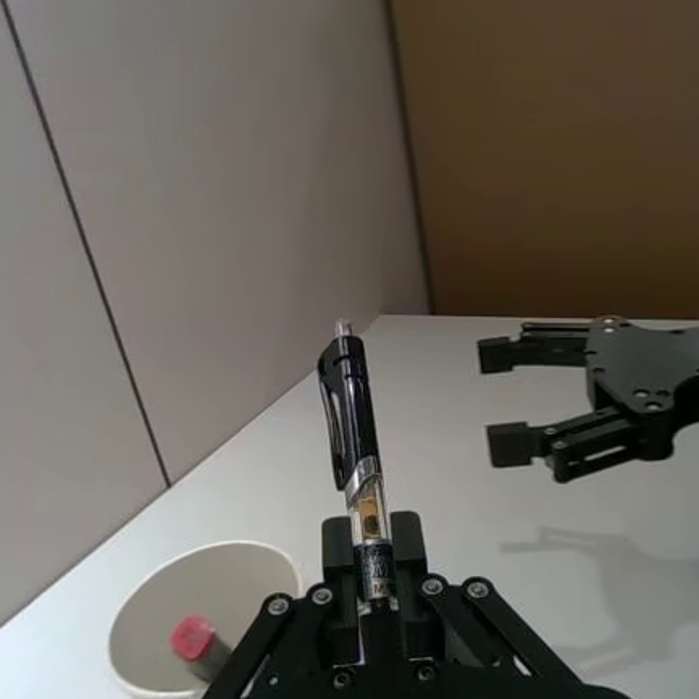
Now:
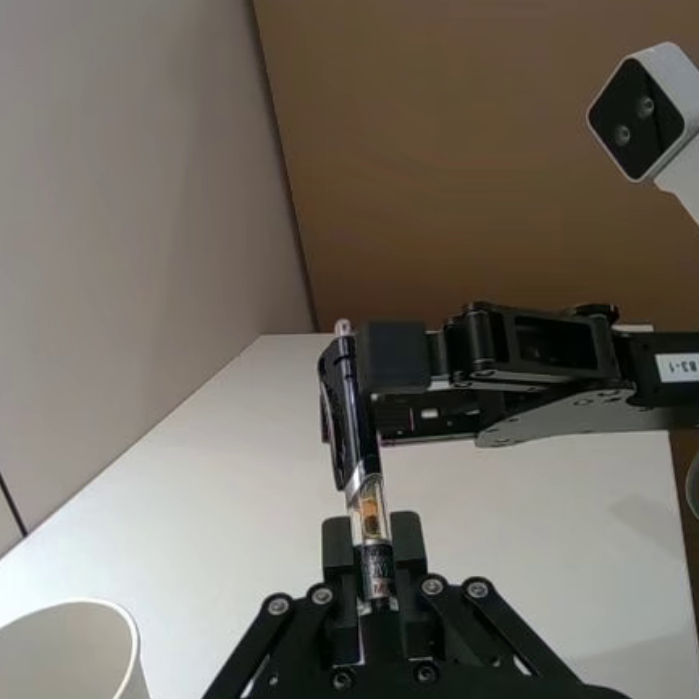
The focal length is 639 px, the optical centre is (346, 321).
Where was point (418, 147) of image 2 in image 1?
[550, 131]
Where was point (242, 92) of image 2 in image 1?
[374, 75]
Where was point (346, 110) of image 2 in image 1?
[476, 93]
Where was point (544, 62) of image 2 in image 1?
[693, 41]
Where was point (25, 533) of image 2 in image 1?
[168, 484]
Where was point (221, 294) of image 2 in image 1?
[346, 273]
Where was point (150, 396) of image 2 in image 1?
[279, 366]
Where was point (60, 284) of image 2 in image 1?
[206, 257]
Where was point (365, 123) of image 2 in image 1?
[495, 106]
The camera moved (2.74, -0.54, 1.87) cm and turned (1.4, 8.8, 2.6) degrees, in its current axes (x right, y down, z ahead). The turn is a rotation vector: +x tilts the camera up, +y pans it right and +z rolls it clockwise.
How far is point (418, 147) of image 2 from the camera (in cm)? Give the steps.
Same point in image 1: (550, 131)
Lens distortion: small
With the camera's turn undone = (550, 131) rotated by (-1.4, -8.8, -2.6) degrees = (437, 148)
Disparity in x = 437 - 418 = 19 px
Pixels from centre = 437 - 346 = 91 px
Depth = (focal length * move right - pixels from centre * move ahead) / disparity = (639 * 2.74 - 91 * 1.87) / 19 = (1750.86 - 170.17) / 19 = 1580.69 / 19 = 83.2 cm
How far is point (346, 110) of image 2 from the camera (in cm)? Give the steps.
Same point in image 1: (476, 93)
Lens distortion: small
With the camera's turn undone = (476, 93) rotated by (-1.4, -8.8, -2.6) degrees = (366, 111)
Disparity in x = 366 - 346 = 20 px
Pixels from centre = 366 - 346 = 20 px
Depth = (focal length * move right - pixels from centre * move ahead) / disparity = (639 * 2.74 - 20 * 1.87) / 20 = (1750.86 - 37.4) / 20 = 1713.46 / 20 = 85.7 cm
